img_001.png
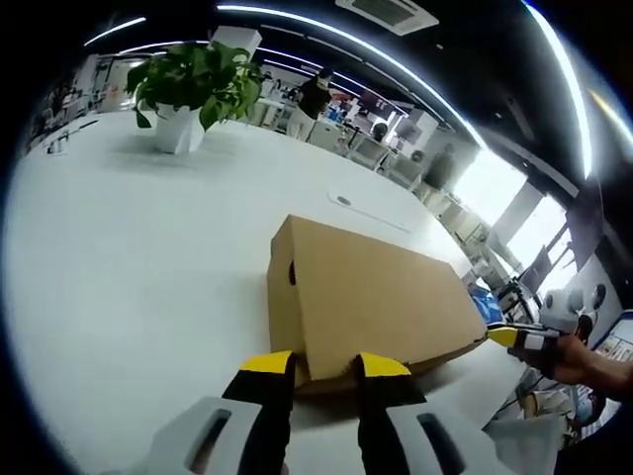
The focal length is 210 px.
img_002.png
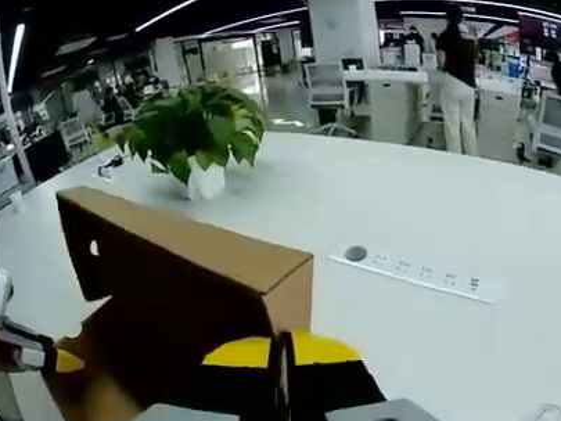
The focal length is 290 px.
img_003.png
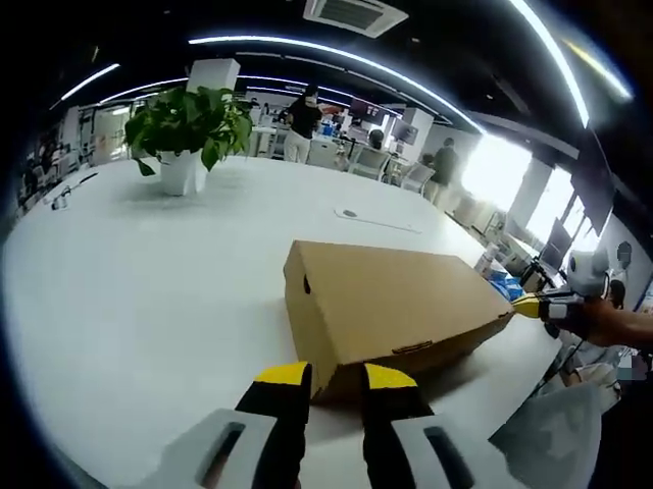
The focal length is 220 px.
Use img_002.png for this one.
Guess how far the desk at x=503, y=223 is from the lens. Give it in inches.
18.9
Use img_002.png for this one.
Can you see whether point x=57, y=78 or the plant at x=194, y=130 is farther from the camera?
point x=57, y=78
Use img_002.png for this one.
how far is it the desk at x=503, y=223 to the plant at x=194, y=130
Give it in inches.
27.7
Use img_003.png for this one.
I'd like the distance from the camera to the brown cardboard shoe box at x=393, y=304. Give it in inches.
6.8
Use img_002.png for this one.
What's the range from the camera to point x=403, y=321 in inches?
13.9
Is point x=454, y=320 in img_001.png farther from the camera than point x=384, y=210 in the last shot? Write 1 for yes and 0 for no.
0
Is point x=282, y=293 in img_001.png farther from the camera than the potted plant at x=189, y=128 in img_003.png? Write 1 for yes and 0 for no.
0
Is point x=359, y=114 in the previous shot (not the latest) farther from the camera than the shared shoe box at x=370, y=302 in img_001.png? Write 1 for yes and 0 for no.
1
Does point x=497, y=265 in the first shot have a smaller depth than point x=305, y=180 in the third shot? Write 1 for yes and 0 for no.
0
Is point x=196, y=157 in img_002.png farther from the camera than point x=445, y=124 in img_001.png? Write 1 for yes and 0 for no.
0
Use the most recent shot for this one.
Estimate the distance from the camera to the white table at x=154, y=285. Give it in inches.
8.7
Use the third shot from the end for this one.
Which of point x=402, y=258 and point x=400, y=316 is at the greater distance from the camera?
point x=402, y=258
